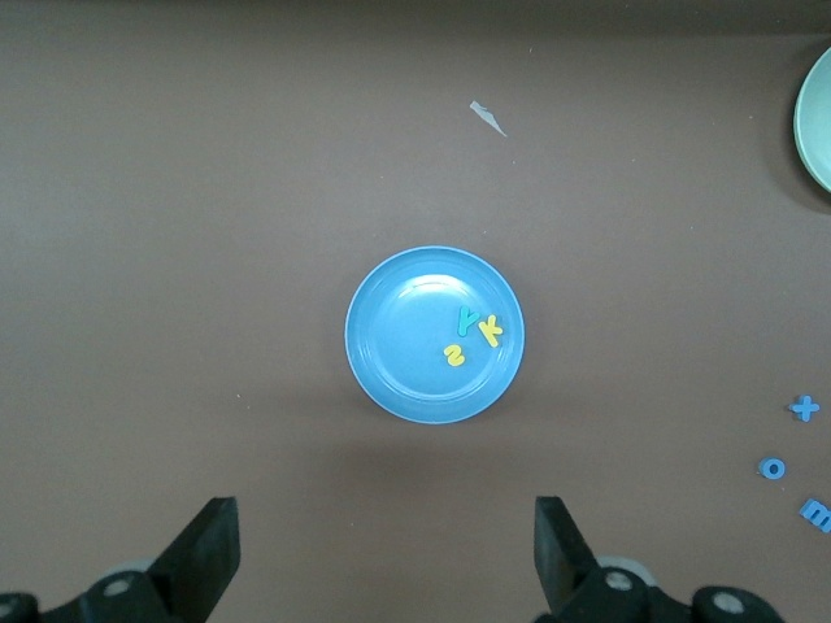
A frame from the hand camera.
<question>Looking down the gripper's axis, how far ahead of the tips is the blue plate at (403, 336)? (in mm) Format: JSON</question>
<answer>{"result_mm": 411}</answer>
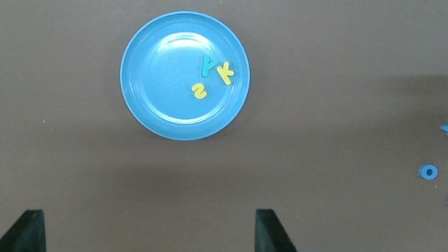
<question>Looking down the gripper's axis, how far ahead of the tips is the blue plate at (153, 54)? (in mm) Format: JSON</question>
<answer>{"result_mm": 404}</answer>
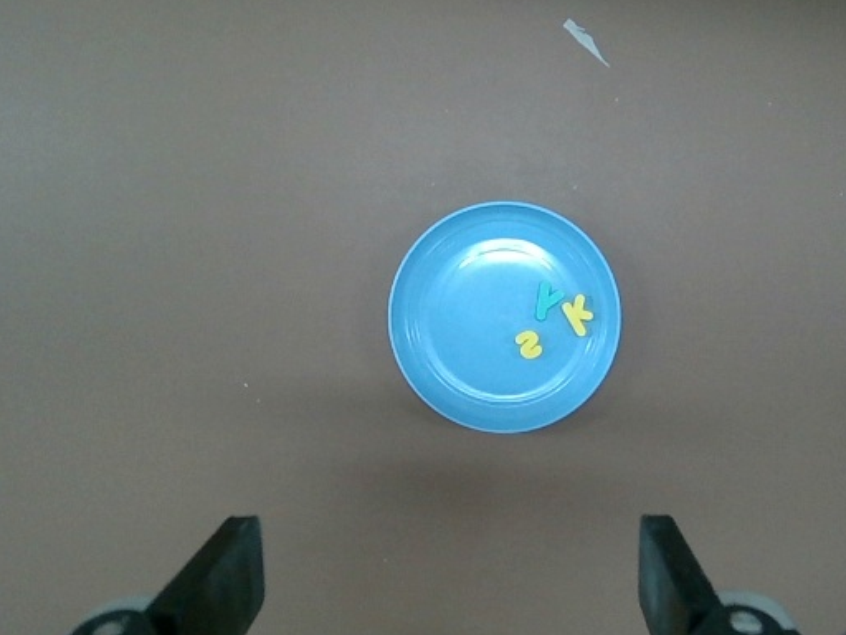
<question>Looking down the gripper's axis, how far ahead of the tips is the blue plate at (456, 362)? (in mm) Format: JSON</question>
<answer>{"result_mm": 395}</answer>
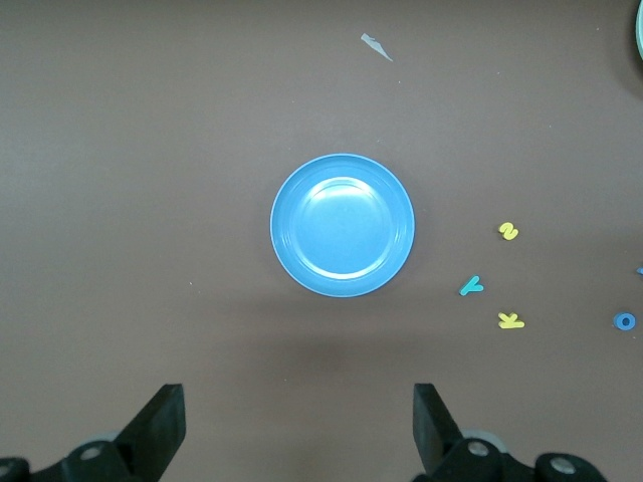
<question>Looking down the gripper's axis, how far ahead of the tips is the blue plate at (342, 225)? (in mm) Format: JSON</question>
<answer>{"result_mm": 394}</answer>
